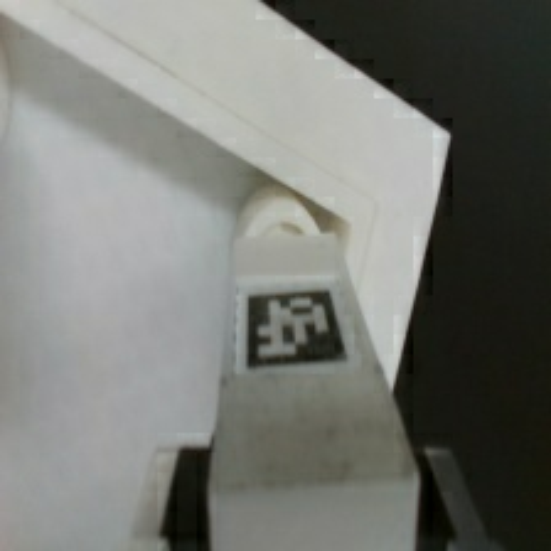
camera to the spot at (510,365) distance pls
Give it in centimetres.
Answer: approx. 18.3 centimetres
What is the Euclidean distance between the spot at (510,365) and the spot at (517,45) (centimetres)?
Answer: approx. 8.1 centimetres
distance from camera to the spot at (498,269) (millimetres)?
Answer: approx. 175 millimetres
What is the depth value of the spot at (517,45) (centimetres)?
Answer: approx. 16.2 centimetres
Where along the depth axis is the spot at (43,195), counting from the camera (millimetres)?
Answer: approx. 145 millimetres
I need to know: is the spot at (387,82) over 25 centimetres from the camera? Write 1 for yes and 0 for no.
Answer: 0
